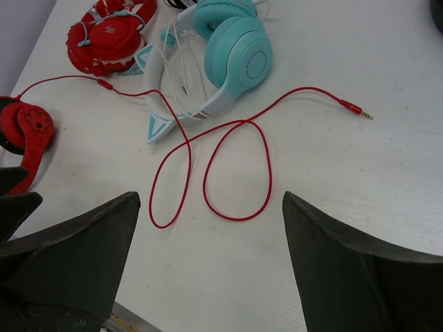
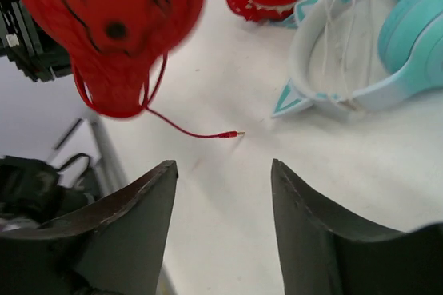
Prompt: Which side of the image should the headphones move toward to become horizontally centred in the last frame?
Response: left

